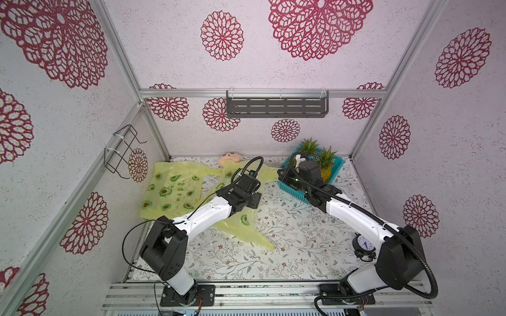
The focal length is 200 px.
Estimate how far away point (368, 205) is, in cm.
102.2
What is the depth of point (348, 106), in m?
1.026
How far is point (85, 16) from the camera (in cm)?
66.2
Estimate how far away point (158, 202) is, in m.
1.024
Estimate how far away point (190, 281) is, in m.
0.631
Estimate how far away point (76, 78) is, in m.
0.622
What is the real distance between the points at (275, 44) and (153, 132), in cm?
76.5
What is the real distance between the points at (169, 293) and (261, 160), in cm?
62.5
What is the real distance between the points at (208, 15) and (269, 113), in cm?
44.7
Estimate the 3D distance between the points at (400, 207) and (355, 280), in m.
0.471
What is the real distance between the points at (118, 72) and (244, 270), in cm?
99.7
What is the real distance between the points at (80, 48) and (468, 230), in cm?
137.4
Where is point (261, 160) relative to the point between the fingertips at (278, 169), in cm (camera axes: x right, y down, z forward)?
-7.5, -3.3, -8.5
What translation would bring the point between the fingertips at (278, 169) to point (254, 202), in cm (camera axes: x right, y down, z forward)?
-10.0, 13.4, -4.0
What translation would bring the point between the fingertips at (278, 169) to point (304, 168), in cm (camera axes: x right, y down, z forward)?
5.8, 0.3, -20.6
